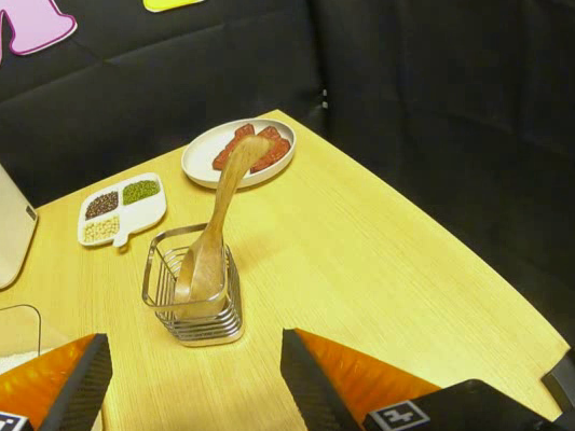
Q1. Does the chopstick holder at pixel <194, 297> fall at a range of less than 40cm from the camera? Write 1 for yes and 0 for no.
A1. 1

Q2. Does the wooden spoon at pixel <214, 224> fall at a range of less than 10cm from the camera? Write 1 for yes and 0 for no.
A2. 0

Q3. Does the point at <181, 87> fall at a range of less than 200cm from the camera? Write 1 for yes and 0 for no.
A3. 1

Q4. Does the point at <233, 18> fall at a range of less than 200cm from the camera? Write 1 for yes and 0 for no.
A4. 1

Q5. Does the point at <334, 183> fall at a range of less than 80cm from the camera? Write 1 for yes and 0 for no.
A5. 1

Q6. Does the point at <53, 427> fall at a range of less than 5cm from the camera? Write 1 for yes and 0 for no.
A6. 0

